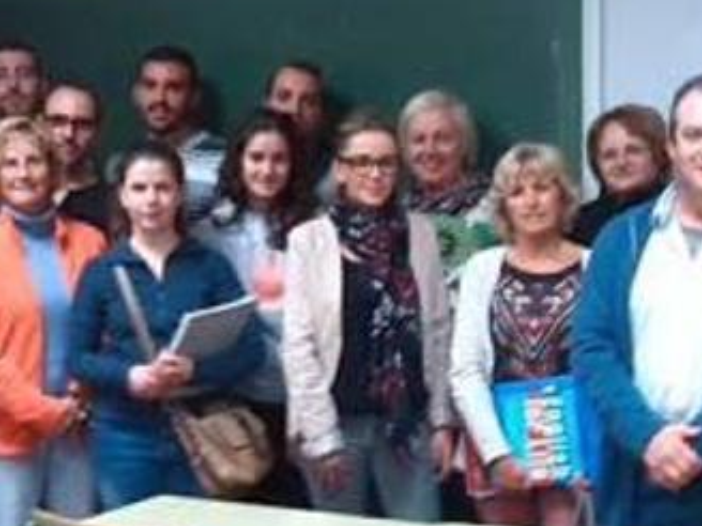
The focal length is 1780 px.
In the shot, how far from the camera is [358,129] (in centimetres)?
416

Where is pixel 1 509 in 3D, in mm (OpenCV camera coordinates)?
(-842, 596, 4305)

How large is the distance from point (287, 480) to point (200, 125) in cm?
119

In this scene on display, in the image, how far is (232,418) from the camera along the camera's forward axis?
4138 mm

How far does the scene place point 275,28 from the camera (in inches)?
203

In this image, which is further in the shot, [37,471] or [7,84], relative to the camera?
[7,84]

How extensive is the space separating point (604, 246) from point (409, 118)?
0.93m

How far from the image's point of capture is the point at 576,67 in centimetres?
467

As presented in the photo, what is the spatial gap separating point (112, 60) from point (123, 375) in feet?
5.62

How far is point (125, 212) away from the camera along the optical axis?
4300mm

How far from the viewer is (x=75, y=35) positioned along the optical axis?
557 centimetres

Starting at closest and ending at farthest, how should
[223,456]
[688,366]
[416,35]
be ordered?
[688,366] < [223,456] < [416,35]

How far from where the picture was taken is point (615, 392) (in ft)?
11.4

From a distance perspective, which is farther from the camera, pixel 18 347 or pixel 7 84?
pixel 7 84

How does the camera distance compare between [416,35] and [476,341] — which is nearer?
[476,341]

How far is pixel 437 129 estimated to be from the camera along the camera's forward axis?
4.35 m

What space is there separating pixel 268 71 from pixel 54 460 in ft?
4.64

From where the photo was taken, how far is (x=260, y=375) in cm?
437

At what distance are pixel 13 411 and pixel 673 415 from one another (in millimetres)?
1584

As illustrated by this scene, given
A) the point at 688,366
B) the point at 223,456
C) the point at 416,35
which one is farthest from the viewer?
the point at 416,35

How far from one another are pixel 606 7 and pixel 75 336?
1.62 m

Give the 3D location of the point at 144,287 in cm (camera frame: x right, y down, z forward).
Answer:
(-48, 6, 413)

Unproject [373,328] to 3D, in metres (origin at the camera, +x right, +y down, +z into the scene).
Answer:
(0.05, 0.15, 4.07)
